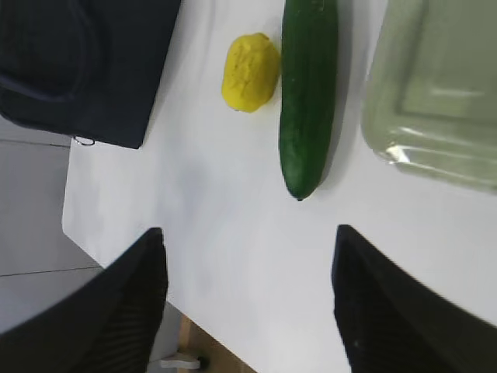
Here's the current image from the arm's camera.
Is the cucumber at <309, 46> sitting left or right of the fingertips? Right
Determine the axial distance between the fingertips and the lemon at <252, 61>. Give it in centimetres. 24.1 centimetres
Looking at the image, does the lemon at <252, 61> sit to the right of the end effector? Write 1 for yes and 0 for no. 1
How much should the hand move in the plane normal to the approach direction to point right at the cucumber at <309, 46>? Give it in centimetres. Right by 5.0 centimetres, up by 4.1 centimetres
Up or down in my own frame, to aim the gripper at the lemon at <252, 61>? Up
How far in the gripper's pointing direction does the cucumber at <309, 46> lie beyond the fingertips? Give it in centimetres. 19.2 centimetres
